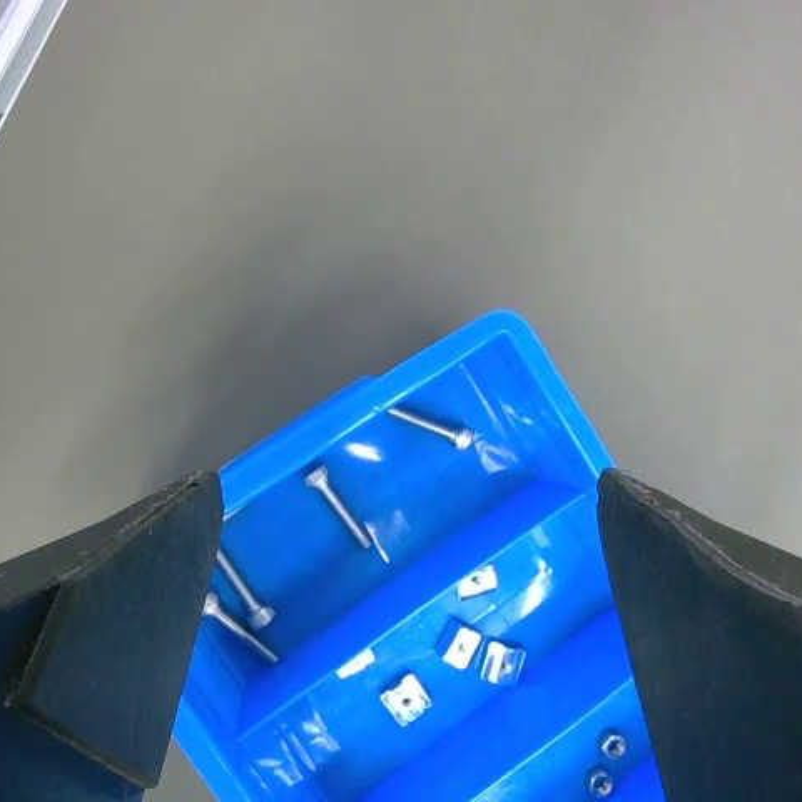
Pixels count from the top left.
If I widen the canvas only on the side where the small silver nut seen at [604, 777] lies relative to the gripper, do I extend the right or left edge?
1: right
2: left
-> 1
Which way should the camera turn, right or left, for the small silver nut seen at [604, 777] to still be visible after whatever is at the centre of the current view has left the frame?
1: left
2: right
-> 2
